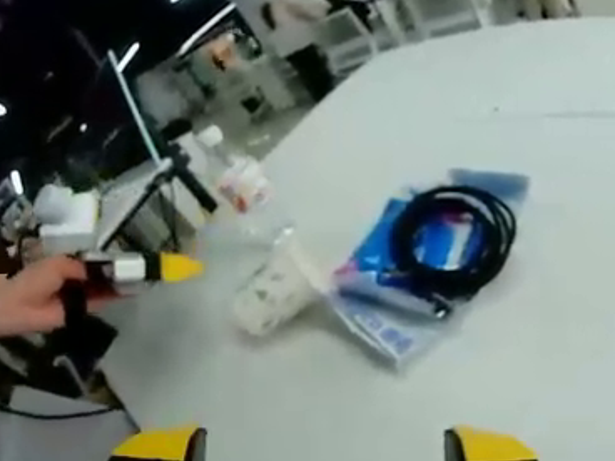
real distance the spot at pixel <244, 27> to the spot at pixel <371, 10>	204 cm
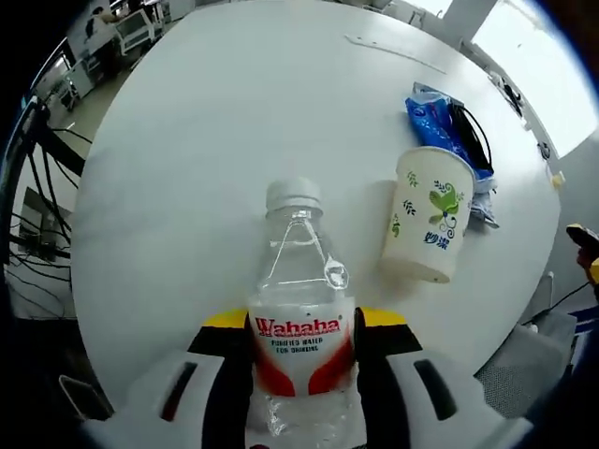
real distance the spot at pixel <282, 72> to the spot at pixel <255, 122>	10 cm
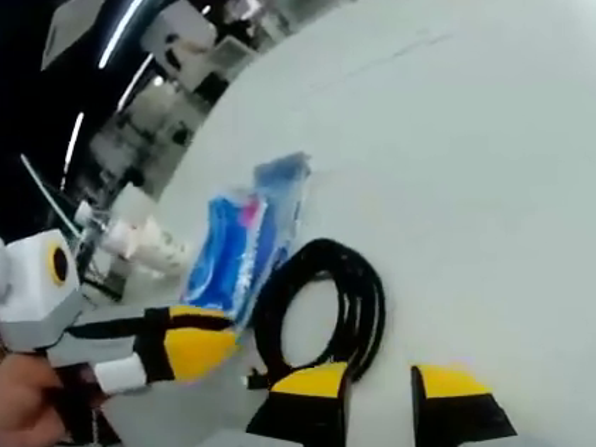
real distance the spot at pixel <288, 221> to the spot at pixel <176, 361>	15 cm
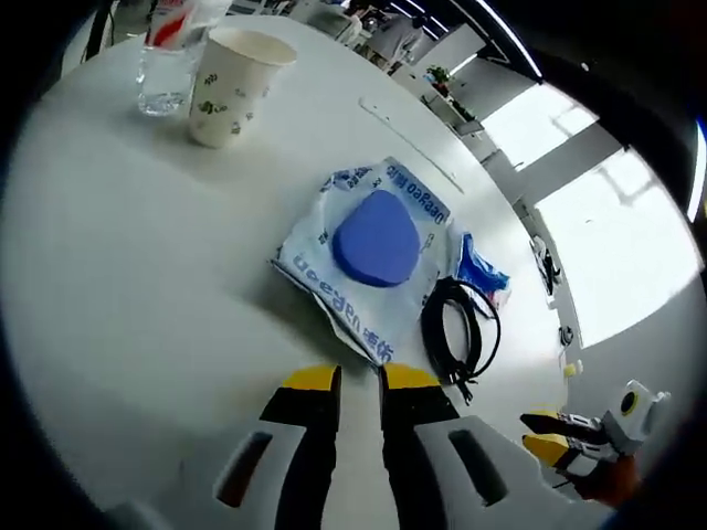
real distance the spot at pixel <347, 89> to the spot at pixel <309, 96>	13 cm
